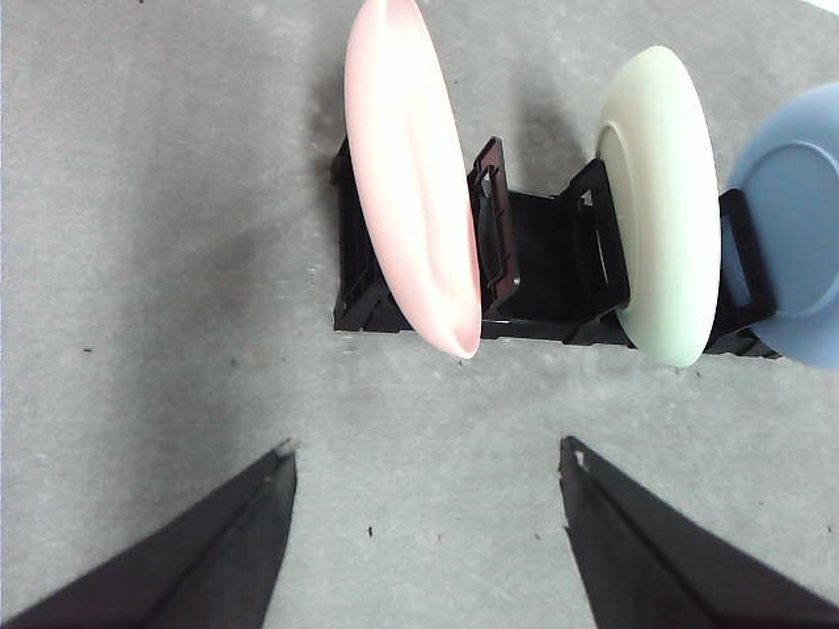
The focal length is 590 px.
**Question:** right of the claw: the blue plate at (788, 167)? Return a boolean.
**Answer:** True

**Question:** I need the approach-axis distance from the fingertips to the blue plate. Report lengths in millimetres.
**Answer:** 312 mm.

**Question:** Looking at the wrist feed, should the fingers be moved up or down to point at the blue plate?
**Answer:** Up.

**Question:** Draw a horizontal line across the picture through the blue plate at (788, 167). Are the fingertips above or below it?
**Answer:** Below.

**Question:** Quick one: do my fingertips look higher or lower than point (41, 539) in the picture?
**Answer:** Higher.

